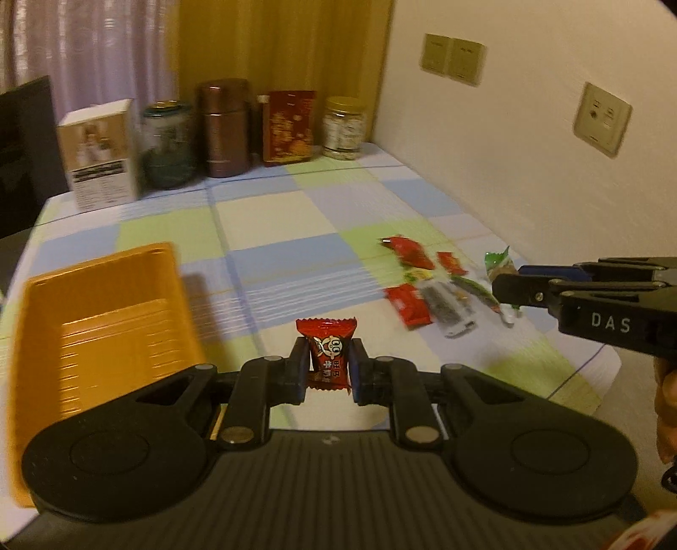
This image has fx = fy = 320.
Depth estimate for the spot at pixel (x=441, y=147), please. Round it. 25 inches
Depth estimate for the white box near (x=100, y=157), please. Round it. 17 inches
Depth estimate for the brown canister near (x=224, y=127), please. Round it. 22 inches
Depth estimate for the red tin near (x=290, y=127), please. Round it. 24 inches
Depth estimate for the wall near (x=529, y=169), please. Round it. 18 inches
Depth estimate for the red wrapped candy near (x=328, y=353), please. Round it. 6 inches
